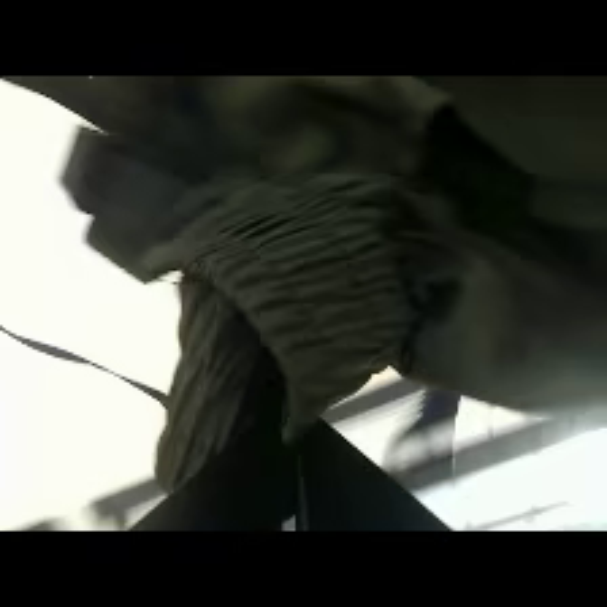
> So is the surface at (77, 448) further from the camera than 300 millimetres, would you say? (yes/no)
yes
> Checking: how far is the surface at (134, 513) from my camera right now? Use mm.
about 418 millimetres
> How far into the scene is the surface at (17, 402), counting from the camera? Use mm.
about 428 millimetres
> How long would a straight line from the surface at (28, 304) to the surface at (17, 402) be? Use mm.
about 73 millimetres
